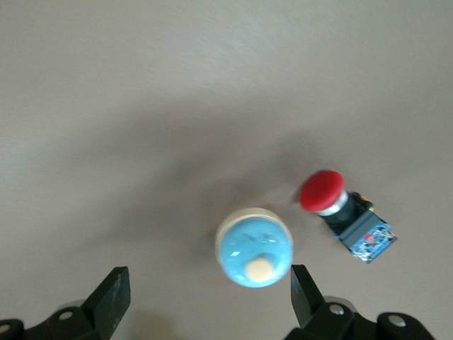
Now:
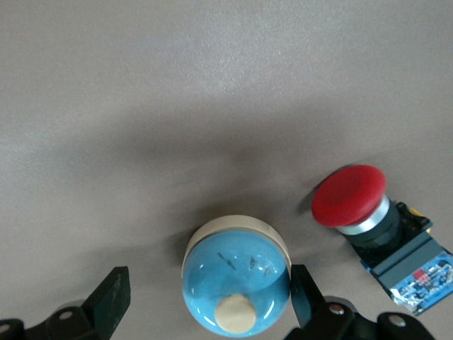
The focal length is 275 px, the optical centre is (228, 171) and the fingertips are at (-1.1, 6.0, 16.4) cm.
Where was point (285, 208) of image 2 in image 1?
[281, 201]
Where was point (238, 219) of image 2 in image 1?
[252, 211]
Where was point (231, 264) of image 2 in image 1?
[252, 239]
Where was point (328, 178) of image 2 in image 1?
[308, 179]
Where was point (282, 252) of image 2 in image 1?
[283, 229]
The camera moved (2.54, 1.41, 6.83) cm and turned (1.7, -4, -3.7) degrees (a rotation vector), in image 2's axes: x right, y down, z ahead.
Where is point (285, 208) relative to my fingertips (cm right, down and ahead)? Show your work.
In image 1: (281, 201)
Lens distortion: small
With the camera's turn undone = (281, 201) rotated by (-1.7, 4, 3.7) degrees = (299, 214)
Shift in x = 299 − 285 = 14 px
Pixels from centre = 299 − 228 = 71 px
Depth = (focal length × move right − pixels from centre × move ahead) ÷ shift = (275 × 2.54 − 71 × 6.83) ÷ 14 = (698.5 − 484.93) ÷ 14 = 213.57 ÷ 14 = 15.3 cm
Right of the camera = (x − centre x) × depth ÷ focal length = (285 − 228) × 15.3 ÷ 275 = 3.2 cm
Down from the camera = (y − centre y) × depth ÷ focal length = (208 − 171) × 15.3 ÷ 275 = 2.1 cm
Offset = (right, down, depth) − fingertips = (3.2, 2.1, 15.3) − (-1.1, 6.0, 16.4) = (4.3, -3.9, -1.1) cm
Between the fingers? no
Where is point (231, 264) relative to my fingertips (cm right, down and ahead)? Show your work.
In image 1: (252, 239)
Lens distortion: small
With the camera's turn undone = (252, 239) rotated by (-1.7, 4, 3.7) degrees = (267, 250)
Shift in x = 267 − 231 = 36 px
Pixels from centre = 267 − 228 = 39 px
Depth = (focal length × move right − pixels from centre × move ahead) ÷ shift = (275 × 2.54 − 39 × 6.83) ÷ 36 = (698.5 − 266.37) ÷ 36 = 432.13 ÷ 36 = 12.0 cm
Right of the camera = (x − centre x) × depth ÷ focal length = (231 − 228) × 12.0 ÷ 275 = 0.1 cm
Down from the camera = (y − centre y) × depth ÷ focal length = (264 − 171) × 12.0 ÷ 275 = 4.1 cm
Offset = (right, down, depth) − fingertips = (0.1, 4.1, 12.0) − (-1.1, 6.0, 16.4) = (1.2, -1.9, -4.4) cm
Between the fingers? no
